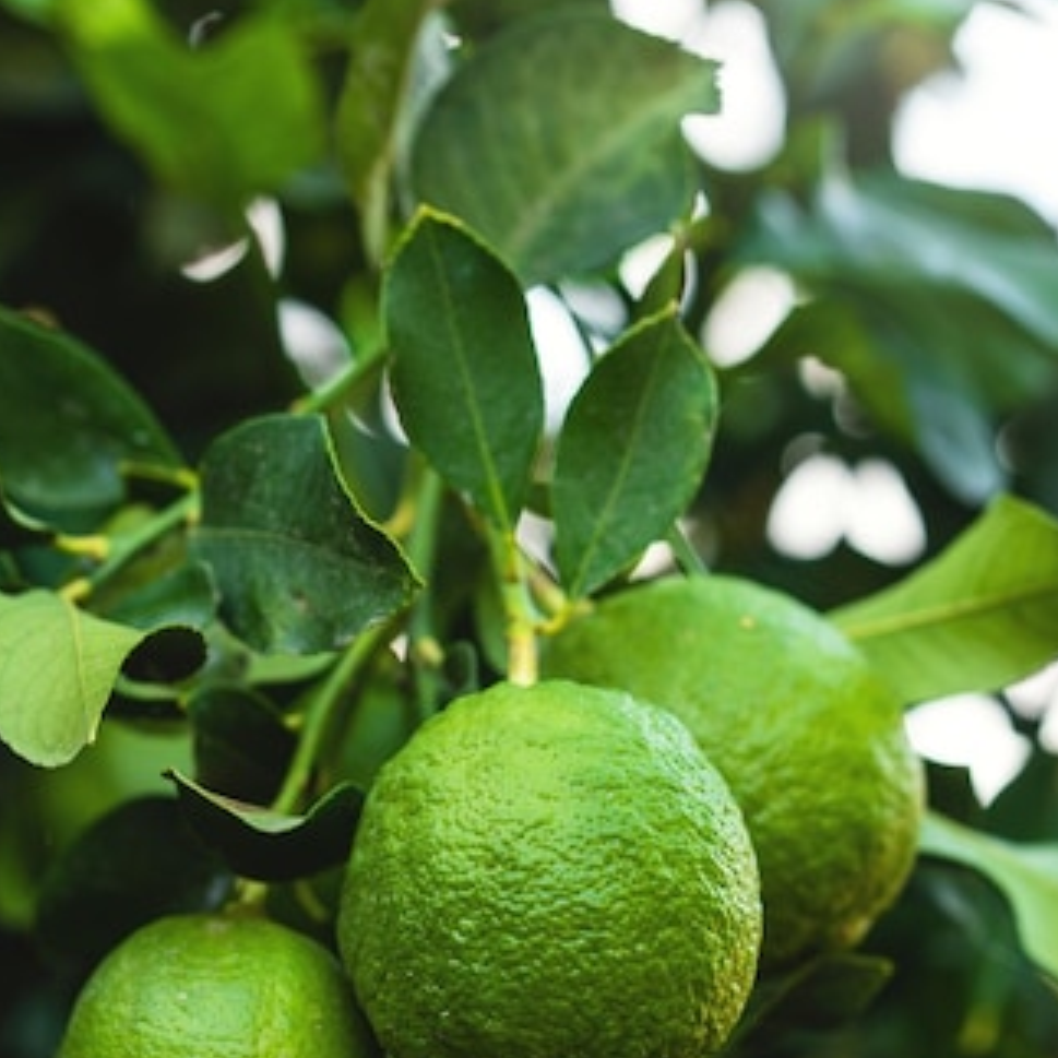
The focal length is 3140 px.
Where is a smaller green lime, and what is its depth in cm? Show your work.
Pixel: (774, 741)
Edge pixels: (653, 584), (892, 902)
Apparent size = sqrt((892 - 653)^2 + (902 - 584)^2) = 398 px
True size ≈ 5.8 cm
Depth = focal length * true size / apparent size = 3140 * 5.8 / 398 = 45.8 cm
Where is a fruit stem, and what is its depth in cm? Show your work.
Pixel: (325, 712)
Edge pixels: (273, 810), (384, 620)
Apparent size = sqrt((384 - 273)^2 + (810 - 620)^2) = 220 px
True size ≈ 3.2 cm
Depth = focal length * true size / apparent size = 3140 * 3.2 / 220 = 45.7 cm
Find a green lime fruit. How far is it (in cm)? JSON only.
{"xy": [551, 905], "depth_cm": 40.9}
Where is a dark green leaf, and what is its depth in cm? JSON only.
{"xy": [401, 24], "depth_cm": 52.0}
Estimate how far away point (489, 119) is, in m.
0.51
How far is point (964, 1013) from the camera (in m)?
0.69
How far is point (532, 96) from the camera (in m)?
0.51
